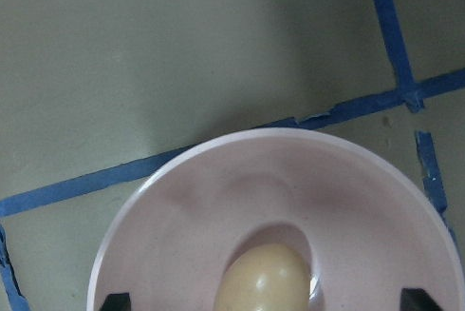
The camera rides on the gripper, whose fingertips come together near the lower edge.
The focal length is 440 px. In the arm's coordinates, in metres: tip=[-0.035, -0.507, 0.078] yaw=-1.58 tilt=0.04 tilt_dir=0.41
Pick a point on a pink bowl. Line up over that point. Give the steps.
Pink bowl: at (311, 191)
Going straight down, the gripper lands at: (255, 256)
Offset right in the picture ~ 0.028 m
Offset up in the picture ~ 0.029 m
Picture right, in the arm's axes = (cos(yaw), sin(yaw)) = (cos(-1.58), sin(-1.58)) = (-0.009, -1.000)
Picture up, in the arm's axes = (-sin(yaw), cos(yaw)) = (1.000, -0.009)
Move = offset right * picture right + offset up * picture up = 0.028 * (-0.009, -1.000) + 0.029 * (1.000, -0.009) = (0.029, -0.028) m
New position = tip + move = (-0.035, -0.507) + (0.029, -0.028) = (-0.006, -0.535) m
Distance to move = sqrt(0.029**2 + (-0.028)**2) = 0.040 m
Lined up already (within 0.02 m)? 0.040 >= 0.02, so no
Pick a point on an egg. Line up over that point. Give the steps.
Egg: at (260, 305)
Going straight down, the gripper lands at: (255, 256)
Offset right in the picture ~ 0.001 m
Offset up in the picture ~ -0.020 m
Picture right, in the arm's axes = (cos(yaw), sin(yaw)) = (cos(-1.58), sin(-1.58)) = (-0.009, -1.000)
Picture up, in the arm's axes = (-sin(yaw), cos(yaw)) = (1.000, -0.009)
Move = offset right * picture right + offset up * picture up = 0.001 * (-0.009, -1.000) + (-0.020) * (1.000, -0.009) = (-0.020, -0.001) m
New position = tip + move = (-0.035, -0.507) + (-0.020, -0.001) = (-0.055, -0.508) m
Distance to move = sqrt((-0.020)**2 + (-0.001)**2) = 0.02002 m
Lined up already (within 0.02 m)? 0.02002 >= 0.02, so no
